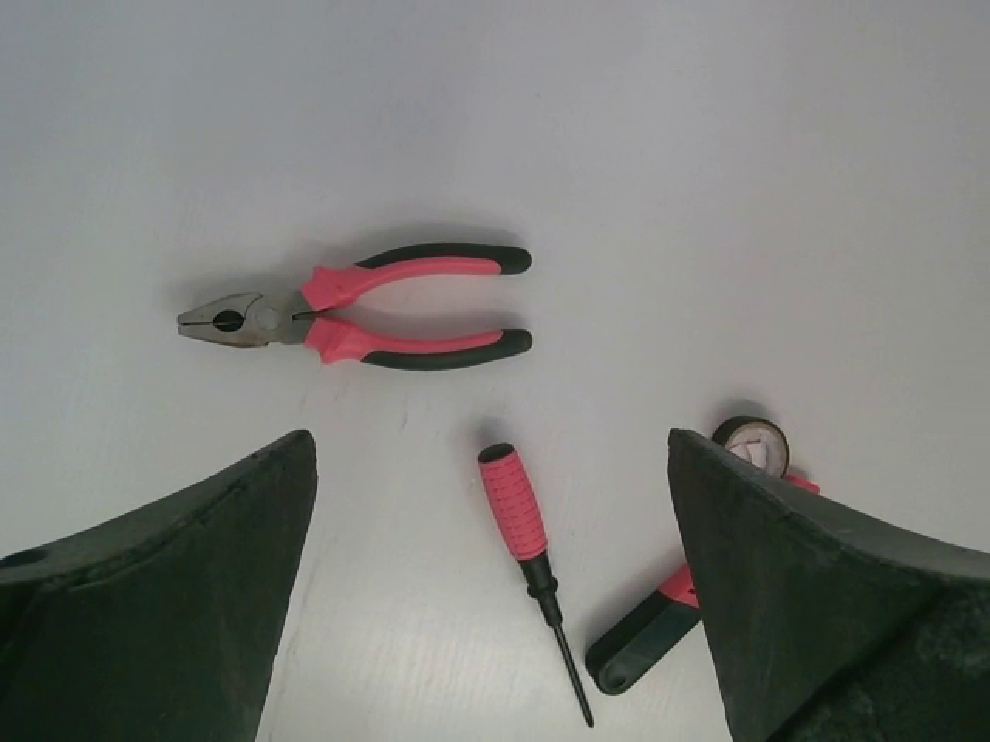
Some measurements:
- Down or up: in the picture, where is the pliers @ [238, 320] compared with the thin red-handled screwdriver @ [503, 475]?
- Up.
- To be centred horizontally in the shot, must the pliers @ [238, 320] move to the right or to the left?
- Right.
- With respect to the pliers @ [238, 320], is the thin red-handled screwdriver @ [503, 475] on the right or the left as seen in the photo?
- Right.
